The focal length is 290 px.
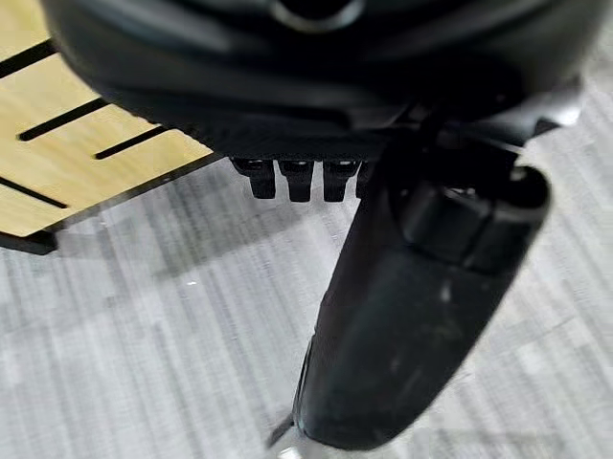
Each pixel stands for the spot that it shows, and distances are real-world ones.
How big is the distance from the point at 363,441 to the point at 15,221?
0.735 metres

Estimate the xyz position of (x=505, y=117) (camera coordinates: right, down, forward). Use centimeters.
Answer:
(3.1, -2.1, 4.9)

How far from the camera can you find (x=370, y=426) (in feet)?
0.237

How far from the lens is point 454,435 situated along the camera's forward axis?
0.541 metres

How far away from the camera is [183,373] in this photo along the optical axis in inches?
22.53

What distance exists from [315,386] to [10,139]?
52.8cm

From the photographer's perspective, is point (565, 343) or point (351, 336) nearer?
point (351, 336)

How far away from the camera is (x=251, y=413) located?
21.75 inches

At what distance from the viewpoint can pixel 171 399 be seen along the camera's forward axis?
56.3cm

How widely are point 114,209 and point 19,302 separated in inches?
10.69

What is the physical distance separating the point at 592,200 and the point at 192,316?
896 mm

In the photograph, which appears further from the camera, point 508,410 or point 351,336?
point 508,410

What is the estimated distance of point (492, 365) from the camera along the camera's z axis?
56.4 cm

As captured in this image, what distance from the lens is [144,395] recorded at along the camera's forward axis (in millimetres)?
566

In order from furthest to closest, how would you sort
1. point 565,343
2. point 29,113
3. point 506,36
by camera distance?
point 565,343
point 29,113
point 506,36

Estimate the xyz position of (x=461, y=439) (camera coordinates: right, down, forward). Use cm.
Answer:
(26.1, 36.8, 54.0)

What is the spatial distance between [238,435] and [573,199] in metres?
0.849

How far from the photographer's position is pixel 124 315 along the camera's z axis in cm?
59.9

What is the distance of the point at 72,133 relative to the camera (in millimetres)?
409

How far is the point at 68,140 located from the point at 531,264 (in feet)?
2.785

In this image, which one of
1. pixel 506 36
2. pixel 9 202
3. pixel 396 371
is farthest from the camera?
pixel 9 202

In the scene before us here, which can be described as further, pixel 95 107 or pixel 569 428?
pixel 569 428

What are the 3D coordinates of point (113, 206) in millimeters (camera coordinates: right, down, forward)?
(-464, -80, 649)
